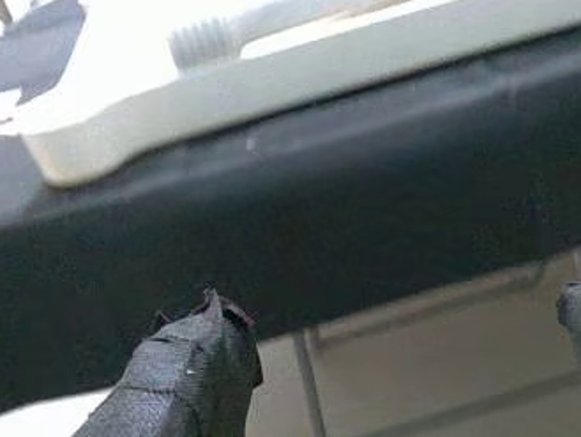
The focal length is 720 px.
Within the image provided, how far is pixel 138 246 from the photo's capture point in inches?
15.62

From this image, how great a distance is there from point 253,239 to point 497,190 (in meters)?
0.134

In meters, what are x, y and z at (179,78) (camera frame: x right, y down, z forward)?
(-0.060, -0.076, 0.410)

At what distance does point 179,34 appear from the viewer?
0.401 meters

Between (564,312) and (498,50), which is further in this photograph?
(498,50)

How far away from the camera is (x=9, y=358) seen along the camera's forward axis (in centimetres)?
41.6

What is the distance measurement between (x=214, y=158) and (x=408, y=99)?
0.363ft

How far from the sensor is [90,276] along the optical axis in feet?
1.320

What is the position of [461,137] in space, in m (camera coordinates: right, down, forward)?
(0.090, -0.042, 0.374)

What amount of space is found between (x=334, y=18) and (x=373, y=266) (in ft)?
0.467

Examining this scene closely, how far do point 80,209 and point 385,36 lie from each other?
0.629 feet

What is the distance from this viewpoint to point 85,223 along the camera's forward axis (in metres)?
0.395

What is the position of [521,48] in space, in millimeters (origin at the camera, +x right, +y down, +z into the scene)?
(135, -98, 412)

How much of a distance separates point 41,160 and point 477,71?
24.5cm

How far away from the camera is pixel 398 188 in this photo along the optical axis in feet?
1.250

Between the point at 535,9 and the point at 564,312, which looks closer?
the point at 564,312

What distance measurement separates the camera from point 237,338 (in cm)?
9.7

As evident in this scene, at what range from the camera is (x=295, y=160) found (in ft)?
1.259

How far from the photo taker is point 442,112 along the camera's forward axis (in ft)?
1.241

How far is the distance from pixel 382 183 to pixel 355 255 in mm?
43
